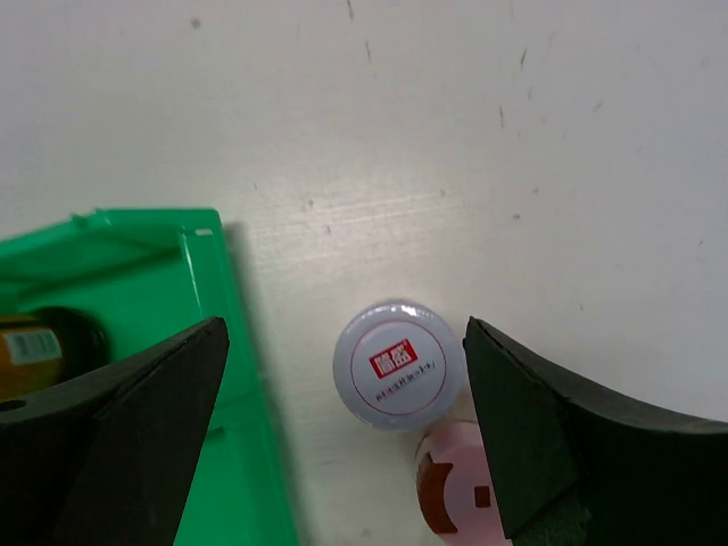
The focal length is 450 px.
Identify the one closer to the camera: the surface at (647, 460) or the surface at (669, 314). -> the surface at (647, 460)
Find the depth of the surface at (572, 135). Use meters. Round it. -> 0.30 m
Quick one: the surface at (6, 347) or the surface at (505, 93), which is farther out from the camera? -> the surface at (505, 93)
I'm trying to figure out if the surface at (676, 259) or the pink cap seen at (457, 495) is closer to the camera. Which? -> the pink cap seen at (457, 495)
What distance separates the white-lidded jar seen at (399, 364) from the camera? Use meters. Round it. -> 0.21 m
